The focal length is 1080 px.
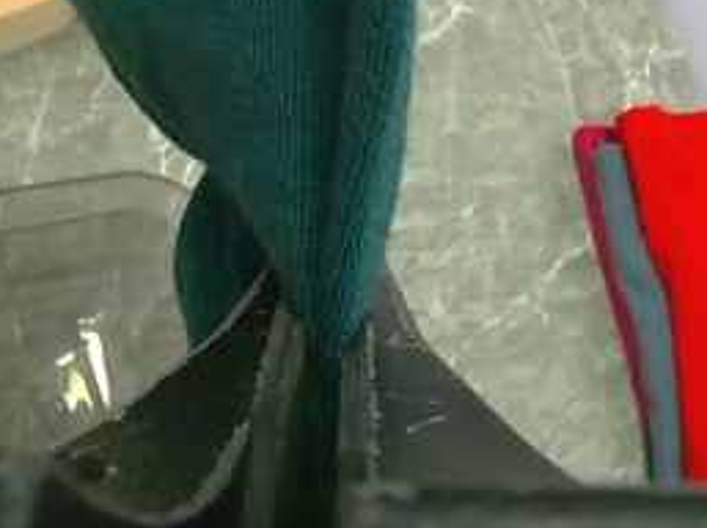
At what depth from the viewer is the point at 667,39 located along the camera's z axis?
0.896 meters

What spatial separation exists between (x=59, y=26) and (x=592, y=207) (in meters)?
0.384

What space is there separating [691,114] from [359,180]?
2.445ft

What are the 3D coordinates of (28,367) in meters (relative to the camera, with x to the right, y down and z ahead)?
(-0.149, 0.046, 0.508)

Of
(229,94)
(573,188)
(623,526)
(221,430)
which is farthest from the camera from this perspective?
(573,188)

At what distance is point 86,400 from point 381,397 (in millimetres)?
446

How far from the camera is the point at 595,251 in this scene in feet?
2.467

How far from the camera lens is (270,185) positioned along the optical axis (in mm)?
123

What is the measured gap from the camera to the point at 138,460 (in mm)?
80

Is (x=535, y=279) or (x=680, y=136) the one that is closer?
(x=535, y=279)

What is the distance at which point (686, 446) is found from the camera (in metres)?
0.694

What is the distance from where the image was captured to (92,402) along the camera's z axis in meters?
0.519

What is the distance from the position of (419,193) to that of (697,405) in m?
0.224

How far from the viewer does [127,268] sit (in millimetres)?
551

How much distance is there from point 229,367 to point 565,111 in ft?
2.352

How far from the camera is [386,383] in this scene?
9.7 cm

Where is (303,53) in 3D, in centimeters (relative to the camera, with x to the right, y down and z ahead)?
(-0.6, -2.4, 12.0)

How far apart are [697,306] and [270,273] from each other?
0.632 meters

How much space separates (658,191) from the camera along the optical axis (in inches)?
28.88

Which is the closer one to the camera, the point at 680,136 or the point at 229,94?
the point at 229,94

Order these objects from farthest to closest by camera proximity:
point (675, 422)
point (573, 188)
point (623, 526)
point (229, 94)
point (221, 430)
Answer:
1. point (573, 188)
2. point (675, 422)
3. point (229, 94)
4. point (221, 430)
5. point (623, 526)

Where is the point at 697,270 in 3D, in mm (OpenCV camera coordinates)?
(232, 4, 723)
